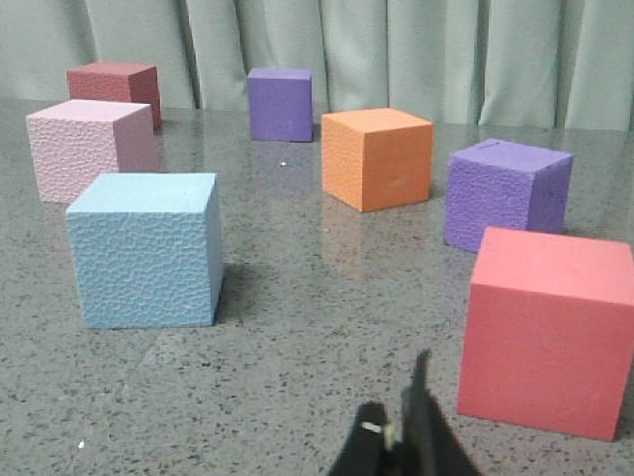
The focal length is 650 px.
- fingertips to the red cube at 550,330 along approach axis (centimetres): 12.0
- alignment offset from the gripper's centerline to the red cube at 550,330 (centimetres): 5.6 right and 3.3 down
